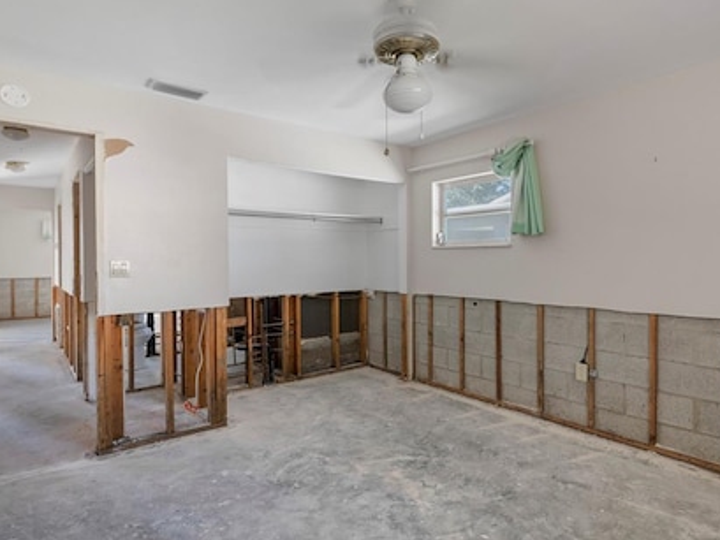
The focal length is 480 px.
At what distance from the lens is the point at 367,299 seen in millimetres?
6072

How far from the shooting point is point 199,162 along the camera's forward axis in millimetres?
3900

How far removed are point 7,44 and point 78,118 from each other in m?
0.59

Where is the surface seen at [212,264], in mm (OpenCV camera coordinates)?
(-1180, -43, 3974)

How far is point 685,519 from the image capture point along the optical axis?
7.84ft

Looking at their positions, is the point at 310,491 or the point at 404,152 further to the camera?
the point at 404,152

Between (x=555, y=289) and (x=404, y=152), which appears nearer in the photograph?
(x=555, y=289)

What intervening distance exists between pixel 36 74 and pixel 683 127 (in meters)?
4.28

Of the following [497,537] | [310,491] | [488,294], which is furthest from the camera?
[488,294]

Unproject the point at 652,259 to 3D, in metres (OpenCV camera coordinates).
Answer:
(2.08, -0.08, 3.25)

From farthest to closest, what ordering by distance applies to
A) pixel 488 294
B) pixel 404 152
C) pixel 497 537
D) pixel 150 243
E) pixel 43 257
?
pixel 43 257
pixel 404 152
pixel 488 294
pixel 150 243
pixel 497 537

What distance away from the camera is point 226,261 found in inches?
160

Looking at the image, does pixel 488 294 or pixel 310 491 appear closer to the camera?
pixel 310 491

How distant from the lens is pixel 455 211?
490 cm

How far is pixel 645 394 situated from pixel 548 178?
183 centimetres

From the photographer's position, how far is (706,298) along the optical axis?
117 inches

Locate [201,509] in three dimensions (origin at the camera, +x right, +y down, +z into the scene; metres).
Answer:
(-0.86, 1.32, 2.70)

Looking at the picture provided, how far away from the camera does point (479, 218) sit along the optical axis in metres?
4.63

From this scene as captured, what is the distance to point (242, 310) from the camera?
5457 mm

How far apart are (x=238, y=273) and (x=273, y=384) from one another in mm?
1291

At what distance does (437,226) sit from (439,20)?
2755mm

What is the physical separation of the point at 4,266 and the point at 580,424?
11852 mm

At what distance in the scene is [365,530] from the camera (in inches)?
95.4
